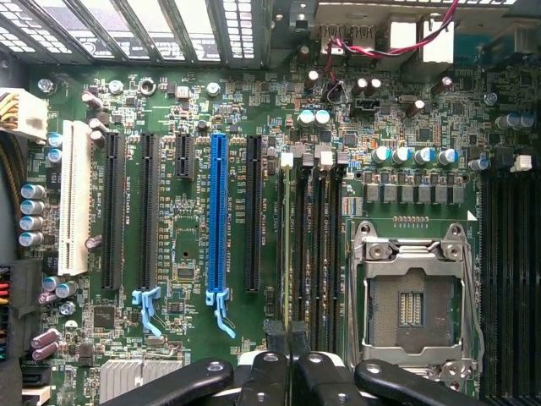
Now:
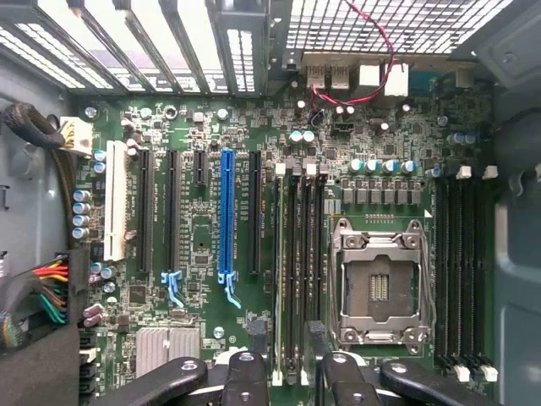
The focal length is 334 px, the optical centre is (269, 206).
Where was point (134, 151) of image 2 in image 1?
[99, 135]
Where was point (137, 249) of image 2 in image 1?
[102, 259]
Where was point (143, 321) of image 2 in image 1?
[111, 352]
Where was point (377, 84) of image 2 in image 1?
[413, 45]
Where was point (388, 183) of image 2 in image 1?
[422, 177]
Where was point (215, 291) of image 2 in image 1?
[204, 313]
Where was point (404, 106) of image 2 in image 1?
[444, 79]
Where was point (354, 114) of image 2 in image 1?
[380, 89]
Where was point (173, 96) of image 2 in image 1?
[151, 67]
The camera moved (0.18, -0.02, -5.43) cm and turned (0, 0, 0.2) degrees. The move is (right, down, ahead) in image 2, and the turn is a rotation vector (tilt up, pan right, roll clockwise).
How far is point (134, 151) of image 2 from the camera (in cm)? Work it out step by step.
Same point in image 1: (99, 135)
Lens distortion: small
Corrected for the turn = (99, 135) rotated by (0, 0, -0.2) degrees = (99, 136)
Disparity in x = 99 - 134 = -35 px
Pixels from centre = 99 - 269 = -170 px
Depth = (focal length * move right - pixels from centre * move ahead) / disparity = (334 * 0.18 - (-170) * (-5.43)) / (-35) = (60.12 - 923.1) / (-35) = -862.98 / (-35) = 24.7 cm
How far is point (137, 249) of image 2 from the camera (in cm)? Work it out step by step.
Same point in image 1: (102, 259)
Lens distortion: small
Corrected for the turn = (102, 259) rotated by (0, 0, -0.2) degrees = (102, 260)
Disparity in x = 102 - 137 = -35 px
Pixels from centre = 102 - 269 = -167 px
Depth = (focal length * move right - pixels from centre * move ahead) / disparity = (334 * 0.18 - (-167) * (-5.43)) / (-35) = (60.12 - 906.81) / (-35) = -846.69 / (-35) = 24.2 cm
